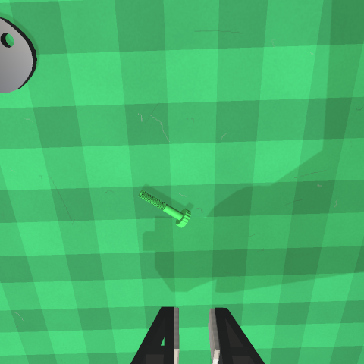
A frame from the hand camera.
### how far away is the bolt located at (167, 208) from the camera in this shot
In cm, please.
12.0 cm

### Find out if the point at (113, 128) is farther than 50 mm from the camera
yes

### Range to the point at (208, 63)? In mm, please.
103 mm

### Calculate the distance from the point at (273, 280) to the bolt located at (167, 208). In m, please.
0.060 m

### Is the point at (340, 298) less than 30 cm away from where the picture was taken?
yes

